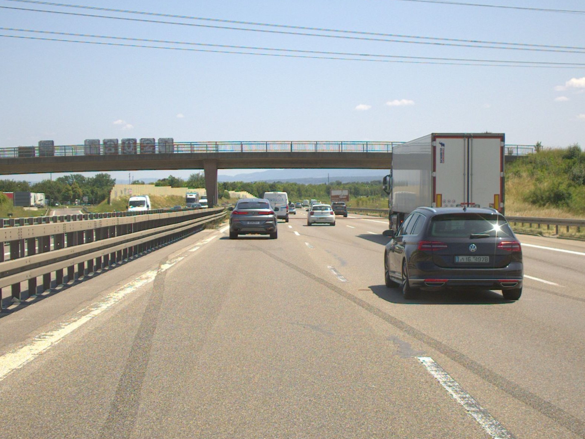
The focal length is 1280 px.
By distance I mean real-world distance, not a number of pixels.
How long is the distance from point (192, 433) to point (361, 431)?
1111 mm

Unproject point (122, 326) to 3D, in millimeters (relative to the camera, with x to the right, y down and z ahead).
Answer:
(-2031, 1270, 15256)

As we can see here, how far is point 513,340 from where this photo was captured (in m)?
14.0

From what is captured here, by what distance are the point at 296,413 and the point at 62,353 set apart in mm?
4013

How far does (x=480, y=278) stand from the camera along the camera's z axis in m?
17.5

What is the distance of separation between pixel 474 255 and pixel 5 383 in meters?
8.53

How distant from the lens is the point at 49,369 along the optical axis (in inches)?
446

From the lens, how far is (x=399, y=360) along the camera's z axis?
12.2 m

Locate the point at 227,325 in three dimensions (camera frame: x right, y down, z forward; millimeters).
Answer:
(-783, 1265, 15438)

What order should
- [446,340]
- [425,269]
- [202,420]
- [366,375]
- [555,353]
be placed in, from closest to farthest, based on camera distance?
[202,420], [366,375], [555,353], [446,340], [425,269]

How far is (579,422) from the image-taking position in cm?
878

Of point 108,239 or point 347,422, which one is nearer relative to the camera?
point 347,422

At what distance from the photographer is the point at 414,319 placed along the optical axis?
1627cm

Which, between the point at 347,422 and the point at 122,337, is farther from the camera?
the point at 122,337

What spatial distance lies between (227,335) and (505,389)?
4613 mm

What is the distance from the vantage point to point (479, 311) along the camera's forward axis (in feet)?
57.7

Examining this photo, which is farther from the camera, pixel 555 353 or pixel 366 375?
pixel 555 353

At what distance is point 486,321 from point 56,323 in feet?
17.6

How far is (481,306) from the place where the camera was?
1833 centimetres

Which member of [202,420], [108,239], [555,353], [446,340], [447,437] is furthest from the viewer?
[108,239]

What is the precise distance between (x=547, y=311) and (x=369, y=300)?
9.38 feet

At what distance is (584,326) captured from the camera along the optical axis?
50.6ft

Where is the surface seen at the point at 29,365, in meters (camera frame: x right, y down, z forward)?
(-2.38, 1.32, 11.58)
